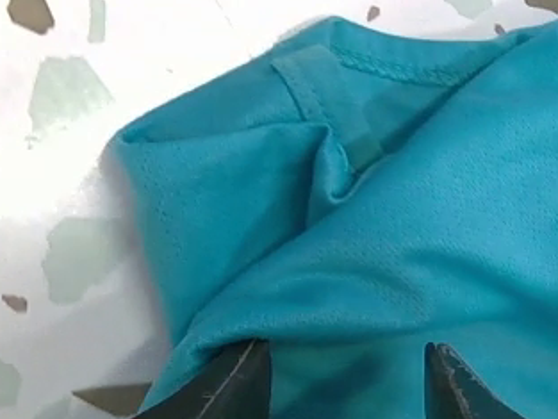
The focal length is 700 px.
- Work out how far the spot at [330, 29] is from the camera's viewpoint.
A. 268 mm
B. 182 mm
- B. 182 mm
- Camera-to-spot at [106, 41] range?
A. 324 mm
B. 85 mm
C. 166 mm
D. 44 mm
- C. 166 mm
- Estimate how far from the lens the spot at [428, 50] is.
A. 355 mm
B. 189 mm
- B. 189 mm
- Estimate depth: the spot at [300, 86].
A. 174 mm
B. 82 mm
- A. 174 mm
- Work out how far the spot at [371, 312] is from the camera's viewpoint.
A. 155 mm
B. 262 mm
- A. 155 mm
